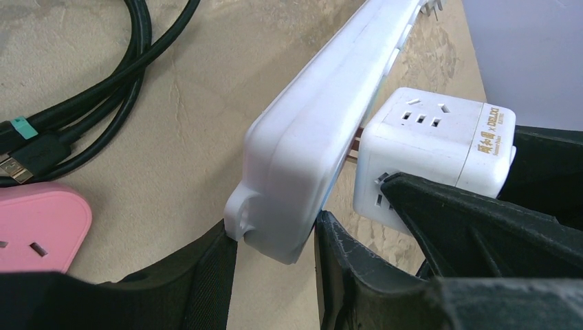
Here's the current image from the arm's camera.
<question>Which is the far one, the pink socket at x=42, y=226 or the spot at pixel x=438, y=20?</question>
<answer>The spot at pixel x=438, y=20 is further.</answer>
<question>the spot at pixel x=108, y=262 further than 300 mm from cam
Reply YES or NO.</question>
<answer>NO</answer>
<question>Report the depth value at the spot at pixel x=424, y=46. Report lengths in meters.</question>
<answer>Its depth is about 0.392 m.</answer>
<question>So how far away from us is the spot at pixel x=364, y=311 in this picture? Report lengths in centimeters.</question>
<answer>The depth is 6.3 cm.</answer>
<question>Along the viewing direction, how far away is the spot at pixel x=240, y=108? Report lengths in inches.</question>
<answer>I'd say 8.7 in.</answer>
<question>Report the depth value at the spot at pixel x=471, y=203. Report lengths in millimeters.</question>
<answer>Estimated at 109 mm.</answer>
